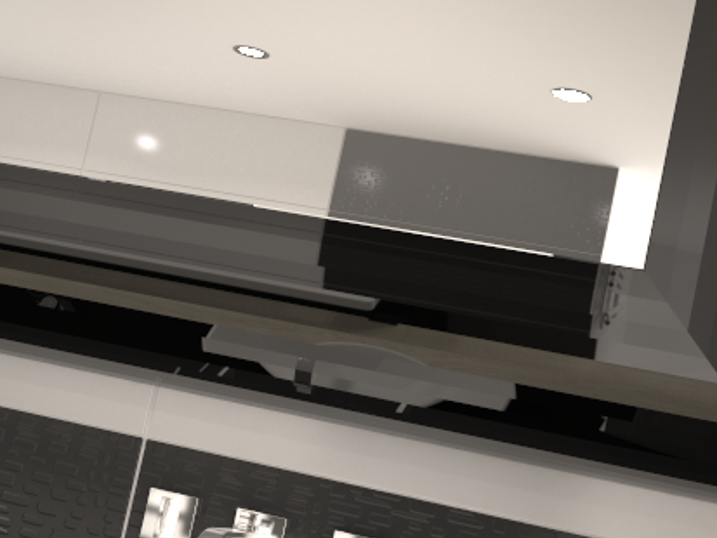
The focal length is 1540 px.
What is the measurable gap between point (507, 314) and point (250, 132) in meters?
0.43

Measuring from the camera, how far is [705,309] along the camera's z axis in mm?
1904

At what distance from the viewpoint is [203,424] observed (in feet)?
7.49

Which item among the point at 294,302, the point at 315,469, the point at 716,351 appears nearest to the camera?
the point at 716,351

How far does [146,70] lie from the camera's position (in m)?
2.12

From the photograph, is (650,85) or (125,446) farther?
(125,446)

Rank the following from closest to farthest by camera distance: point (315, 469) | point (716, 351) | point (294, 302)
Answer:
point (716, 351), point (294, 302), point (315, 469)

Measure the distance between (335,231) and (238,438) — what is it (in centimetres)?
41

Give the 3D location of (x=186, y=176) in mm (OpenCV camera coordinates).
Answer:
(-233, -126, 2077)

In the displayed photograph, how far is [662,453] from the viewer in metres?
1.96

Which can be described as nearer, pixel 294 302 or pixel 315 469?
pixel 294 302

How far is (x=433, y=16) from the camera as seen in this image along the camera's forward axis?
6.68ft

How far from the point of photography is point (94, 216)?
6.91 ft

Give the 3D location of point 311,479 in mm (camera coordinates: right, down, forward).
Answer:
(-69, 307, 2230)

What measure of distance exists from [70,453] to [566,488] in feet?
2.46

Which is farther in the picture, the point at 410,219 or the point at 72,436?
the point at 72,436

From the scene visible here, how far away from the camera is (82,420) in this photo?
91.6 inches

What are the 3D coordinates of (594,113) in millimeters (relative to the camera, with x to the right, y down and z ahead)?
(296, -195, 1965)

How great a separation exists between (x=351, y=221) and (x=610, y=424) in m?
0.42

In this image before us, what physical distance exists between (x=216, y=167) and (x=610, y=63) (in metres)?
0.53

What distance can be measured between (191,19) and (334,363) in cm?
51

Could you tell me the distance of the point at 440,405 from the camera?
6.67ft

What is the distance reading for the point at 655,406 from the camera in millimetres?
1927
